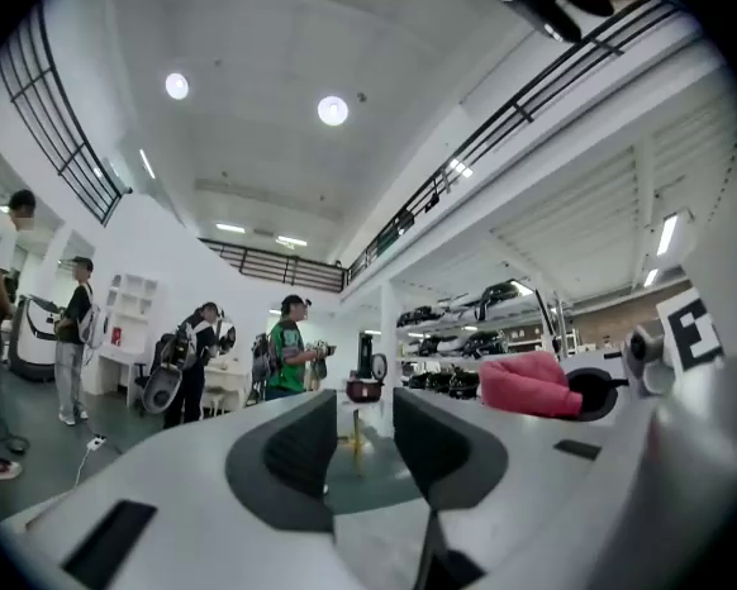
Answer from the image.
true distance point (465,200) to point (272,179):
5.33 metres
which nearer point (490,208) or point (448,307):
point (490,208)
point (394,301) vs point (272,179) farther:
point (272,179)
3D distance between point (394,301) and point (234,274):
2.81 metres
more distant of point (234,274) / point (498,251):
point (234,274)
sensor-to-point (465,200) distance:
1.79 metres
